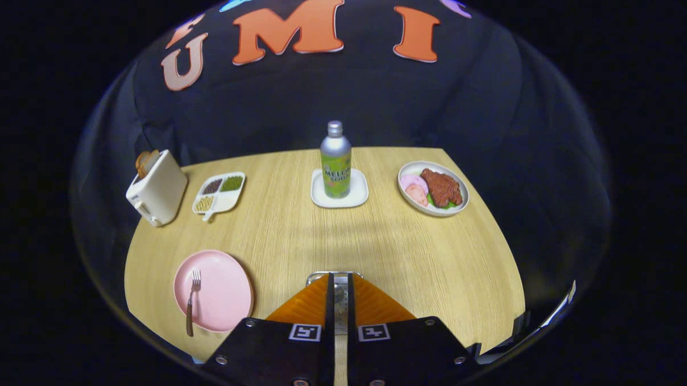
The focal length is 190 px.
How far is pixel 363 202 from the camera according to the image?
1.346 ft

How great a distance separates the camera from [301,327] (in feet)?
0.200

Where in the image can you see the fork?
(191,300)

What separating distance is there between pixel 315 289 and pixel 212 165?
670 mm

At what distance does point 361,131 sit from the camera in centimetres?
61.0

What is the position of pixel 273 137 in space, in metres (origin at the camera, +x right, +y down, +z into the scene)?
(-0.250, -0.232, 0.613)

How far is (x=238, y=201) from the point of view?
1.402 feet

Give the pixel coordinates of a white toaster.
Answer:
(156,188)

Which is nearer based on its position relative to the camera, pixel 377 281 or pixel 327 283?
pixel 327 283

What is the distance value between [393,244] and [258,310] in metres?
0.292

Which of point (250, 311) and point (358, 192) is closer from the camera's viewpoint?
point (250, 311)

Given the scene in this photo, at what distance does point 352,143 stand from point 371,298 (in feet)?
2.023

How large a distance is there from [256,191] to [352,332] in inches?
18.39

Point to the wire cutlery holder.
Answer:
(341, 298)

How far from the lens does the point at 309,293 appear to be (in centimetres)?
10.4

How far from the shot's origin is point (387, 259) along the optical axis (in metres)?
0.315

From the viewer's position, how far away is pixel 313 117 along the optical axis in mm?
558

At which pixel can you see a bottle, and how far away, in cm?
[336,163], 33.9 cm

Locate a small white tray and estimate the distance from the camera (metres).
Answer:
(356, 195), 0.432 metres

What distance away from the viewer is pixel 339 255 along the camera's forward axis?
0.325 meters

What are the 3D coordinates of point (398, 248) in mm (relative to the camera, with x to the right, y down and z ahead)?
(107, 121, 332)

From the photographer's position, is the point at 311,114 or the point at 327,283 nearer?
the point at 327,283

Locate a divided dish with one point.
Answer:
(219, 193)
